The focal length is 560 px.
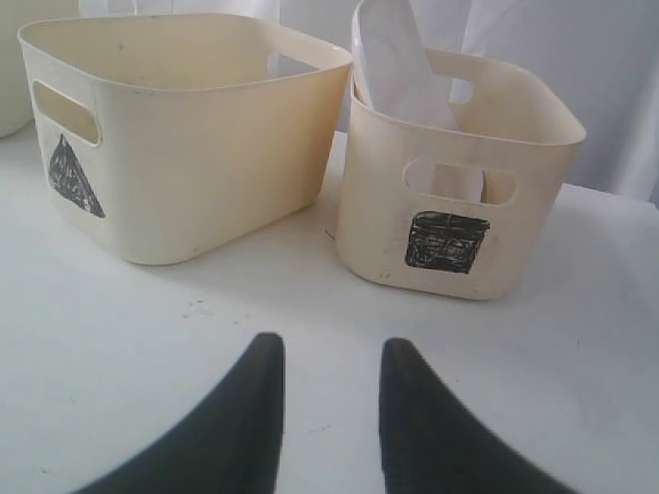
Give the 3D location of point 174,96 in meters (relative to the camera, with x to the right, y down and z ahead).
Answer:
(-0.098, -0.095, 0.353)

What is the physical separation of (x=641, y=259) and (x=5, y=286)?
55.5 centimetres

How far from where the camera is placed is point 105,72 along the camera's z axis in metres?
0.50

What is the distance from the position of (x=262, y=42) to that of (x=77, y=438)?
411mm

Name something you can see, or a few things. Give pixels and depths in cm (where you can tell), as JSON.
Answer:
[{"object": "square bin", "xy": [456, 195]}, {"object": "triangle bin", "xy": [177, 132], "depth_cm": 37.2}]

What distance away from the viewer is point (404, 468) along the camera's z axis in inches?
3.99

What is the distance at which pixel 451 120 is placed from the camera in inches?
22.97

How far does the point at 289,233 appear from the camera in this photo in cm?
51.6

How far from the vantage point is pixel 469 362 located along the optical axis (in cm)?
39.8

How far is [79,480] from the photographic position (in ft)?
0.95

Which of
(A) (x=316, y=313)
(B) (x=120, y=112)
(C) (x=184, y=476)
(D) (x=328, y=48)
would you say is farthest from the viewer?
(D) (x=328, y=48)

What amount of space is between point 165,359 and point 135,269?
0.340ft

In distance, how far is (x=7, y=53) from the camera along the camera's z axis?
555 millimetres

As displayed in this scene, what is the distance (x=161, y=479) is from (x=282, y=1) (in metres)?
0.75

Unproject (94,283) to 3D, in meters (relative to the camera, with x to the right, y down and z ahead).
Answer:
(-0.173, 0.027, 0.420)

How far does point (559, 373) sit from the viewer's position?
0.40 meters

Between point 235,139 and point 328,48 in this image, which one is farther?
point 328,48

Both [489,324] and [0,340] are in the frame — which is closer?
[0,340]
